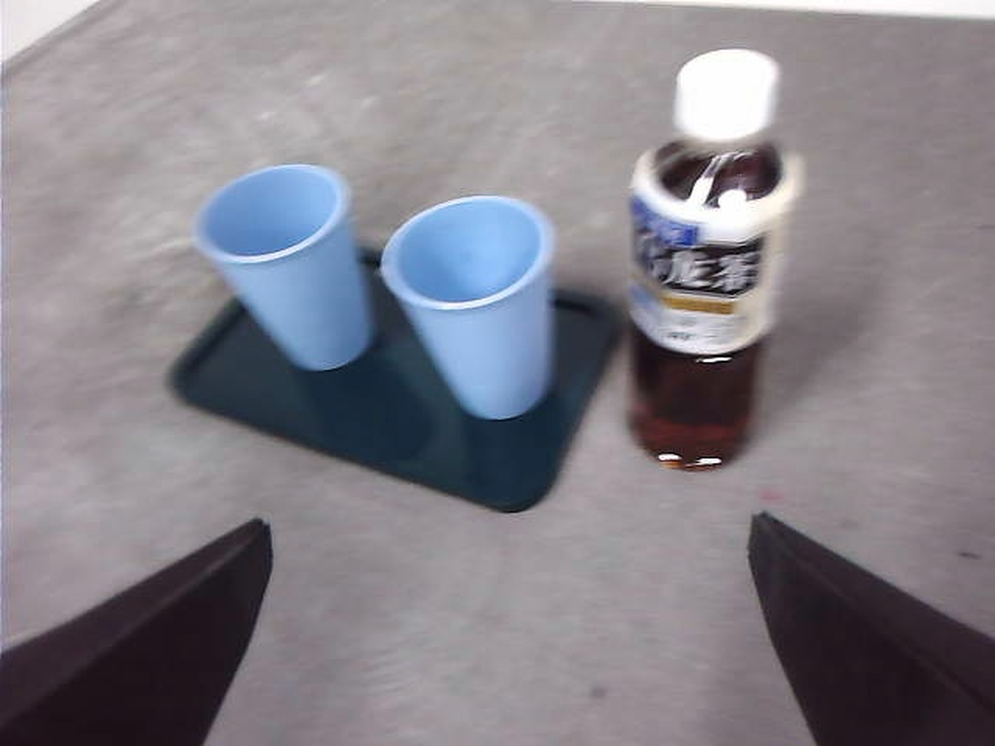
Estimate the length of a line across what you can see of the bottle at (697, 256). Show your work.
Physical size ≈ 5.8 cm
Opposite edges: (633, 244), (779, 272)
Size in pixels = √((779 − 633)² + (272 − 244)²) = 149 px
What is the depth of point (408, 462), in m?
0.39
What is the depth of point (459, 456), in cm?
39.2
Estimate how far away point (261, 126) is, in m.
0.65
